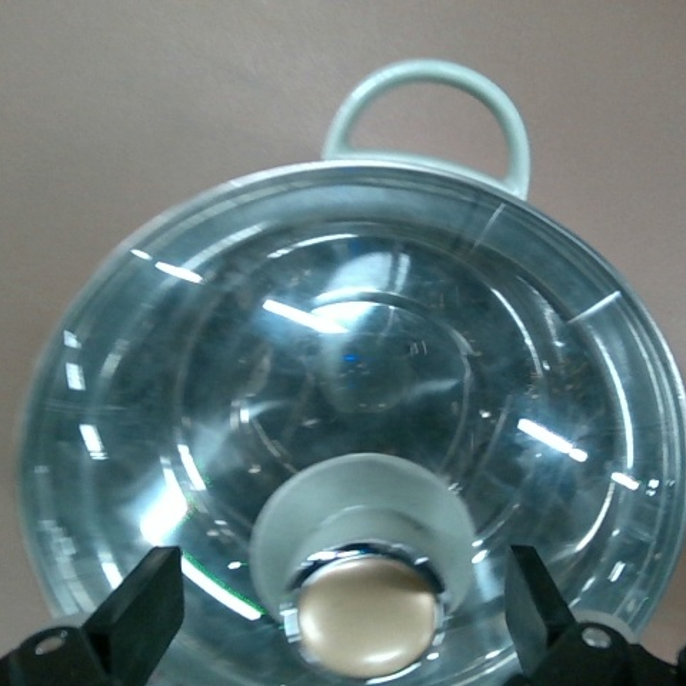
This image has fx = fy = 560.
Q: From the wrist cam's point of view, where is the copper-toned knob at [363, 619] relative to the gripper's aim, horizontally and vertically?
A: Right 0.6 cm, then down 0.7 cm
